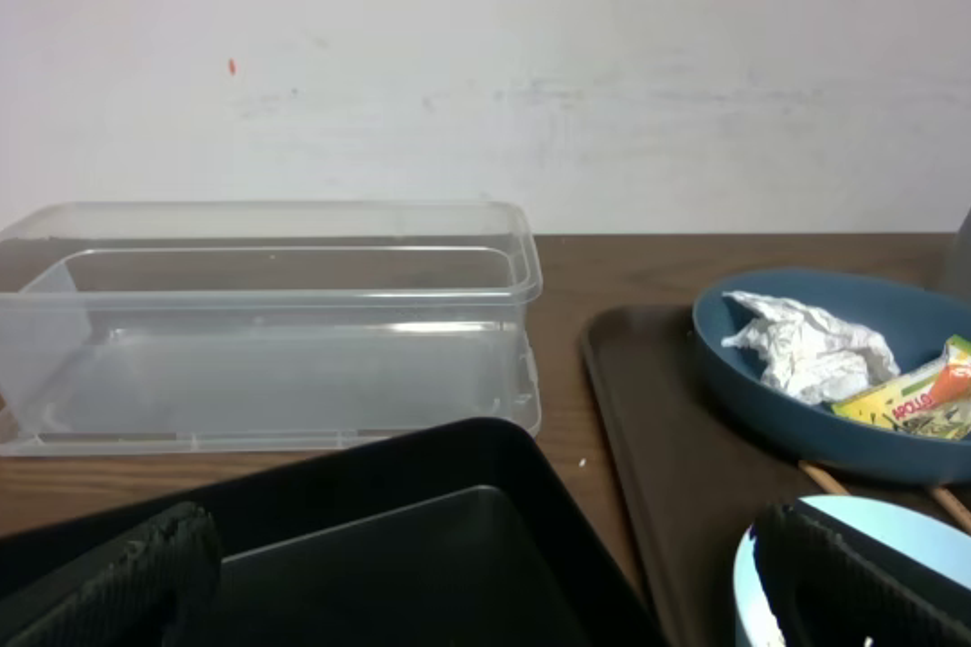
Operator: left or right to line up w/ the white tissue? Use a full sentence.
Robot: Relative to the gripper, the white tissue is on the right.
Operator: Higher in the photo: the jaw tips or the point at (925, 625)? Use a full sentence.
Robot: The jaw tips are higher in the photo.
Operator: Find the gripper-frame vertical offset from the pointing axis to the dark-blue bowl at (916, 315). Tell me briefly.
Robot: Go 0.097 m down.
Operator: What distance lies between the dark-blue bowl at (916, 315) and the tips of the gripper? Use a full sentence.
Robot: The separation between the fingertips and the dark-blue bowl measures 0.427 m.
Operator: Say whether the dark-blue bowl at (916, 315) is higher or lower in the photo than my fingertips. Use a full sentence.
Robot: In the photo, the dark-blue bowl at (916, 315) appears higher than the fingertips.
